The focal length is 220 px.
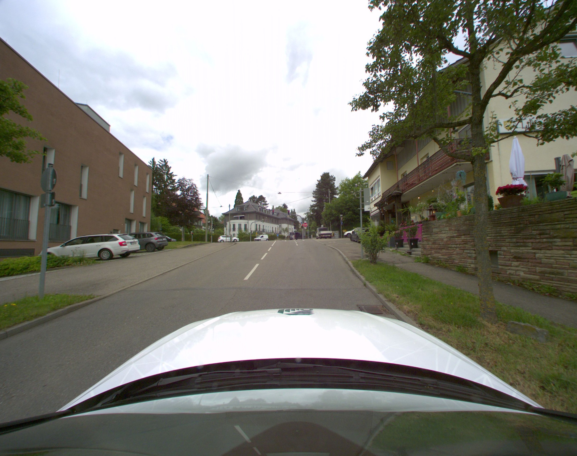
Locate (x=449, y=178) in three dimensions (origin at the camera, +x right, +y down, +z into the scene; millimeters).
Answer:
(8512, -2592, 11714)

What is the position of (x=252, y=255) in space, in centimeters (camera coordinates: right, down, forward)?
(-249, 175, 1330)

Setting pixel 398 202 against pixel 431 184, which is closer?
pixel 431 184

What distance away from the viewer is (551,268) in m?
4.79

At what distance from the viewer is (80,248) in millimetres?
11659

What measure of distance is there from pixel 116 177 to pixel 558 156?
3032cm

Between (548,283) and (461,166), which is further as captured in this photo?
(461,166)

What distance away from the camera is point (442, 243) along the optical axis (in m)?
8.01

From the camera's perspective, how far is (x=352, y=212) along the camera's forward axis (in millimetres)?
37499

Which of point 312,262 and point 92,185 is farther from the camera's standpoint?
point 92,185

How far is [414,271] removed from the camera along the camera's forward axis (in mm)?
7461

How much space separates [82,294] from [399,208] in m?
16.5

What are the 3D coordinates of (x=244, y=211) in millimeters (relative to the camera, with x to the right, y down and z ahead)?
(-16244, -5183, 73401)

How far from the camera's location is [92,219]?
686 inches

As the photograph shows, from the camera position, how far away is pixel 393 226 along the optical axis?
14982mm

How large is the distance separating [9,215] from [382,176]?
993 inches

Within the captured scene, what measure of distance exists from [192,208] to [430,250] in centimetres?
2502

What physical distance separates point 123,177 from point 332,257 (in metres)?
23.0

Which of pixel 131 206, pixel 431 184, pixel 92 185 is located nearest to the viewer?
pixel 431 184

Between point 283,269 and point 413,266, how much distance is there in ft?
16.2

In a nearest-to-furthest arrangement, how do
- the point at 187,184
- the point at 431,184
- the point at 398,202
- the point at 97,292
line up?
1. the point at 97,292
2. the point at 431,184
3. the point at 398,202
4. the point at 187,184

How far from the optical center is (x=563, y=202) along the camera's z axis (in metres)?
4.62

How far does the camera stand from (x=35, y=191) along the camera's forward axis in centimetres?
1257
